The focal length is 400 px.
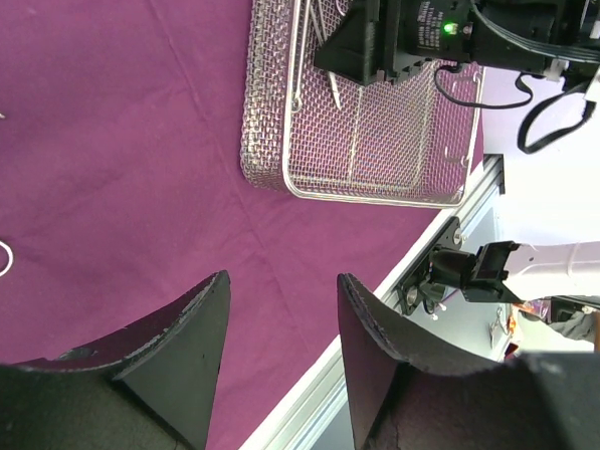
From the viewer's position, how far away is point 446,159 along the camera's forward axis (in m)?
0.563

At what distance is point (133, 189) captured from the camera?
11.60 inches

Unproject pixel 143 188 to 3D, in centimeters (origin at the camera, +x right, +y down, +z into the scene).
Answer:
(-11.9, -2.8, 29.9)

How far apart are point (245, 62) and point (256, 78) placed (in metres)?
0.026

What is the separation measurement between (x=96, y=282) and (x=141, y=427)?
0.251 metres

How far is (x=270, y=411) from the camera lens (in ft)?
1.436

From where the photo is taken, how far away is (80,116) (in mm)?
263

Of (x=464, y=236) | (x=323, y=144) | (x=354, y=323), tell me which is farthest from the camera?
(x=464, y=236)

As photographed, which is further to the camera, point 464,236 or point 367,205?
point 464,236

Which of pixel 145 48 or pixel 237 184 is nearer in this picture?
pixel 145 48

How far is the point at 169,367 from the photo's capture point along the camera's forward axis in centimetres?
8.0

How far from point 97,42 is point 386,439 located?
293 mm

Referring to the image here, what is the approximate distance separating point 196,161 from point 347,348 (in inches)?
9.74

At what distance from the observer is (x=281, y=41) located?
0.307 meters

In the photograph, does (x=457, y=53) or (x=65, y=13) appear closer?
(x=65, y=13)

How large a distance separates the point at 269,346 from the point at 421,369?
38.0 cm

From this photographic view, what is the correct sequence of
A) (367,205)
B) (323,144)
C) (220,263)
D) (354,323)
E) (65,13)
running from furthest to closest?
1. (367,205)
2. (323,144)
3. (220,263)
4. (65,13)
5. (354,323)

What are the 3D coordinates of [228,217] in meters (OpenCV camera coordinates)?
(-0.064, -0.007, 0.358)

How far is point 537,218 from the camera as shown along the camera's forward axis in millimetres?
824

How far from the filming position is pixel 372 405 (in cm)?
8.0

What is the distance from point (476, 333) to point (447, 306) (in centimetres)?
20.5

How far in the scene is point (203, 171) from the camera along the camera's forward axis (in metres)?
0.333

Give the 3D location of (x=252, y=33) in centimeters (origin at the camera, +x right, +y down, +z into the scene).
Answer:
(-4.0, -16.3, 33.8)
